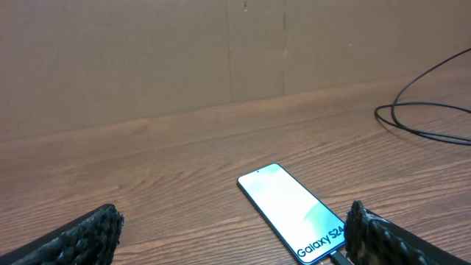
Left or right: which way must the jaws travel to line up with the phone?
Right.
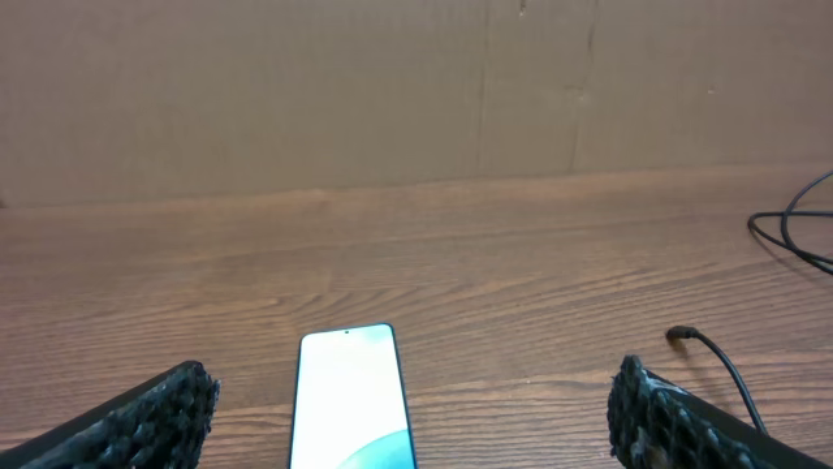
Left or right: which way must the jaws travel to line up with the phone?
Left.
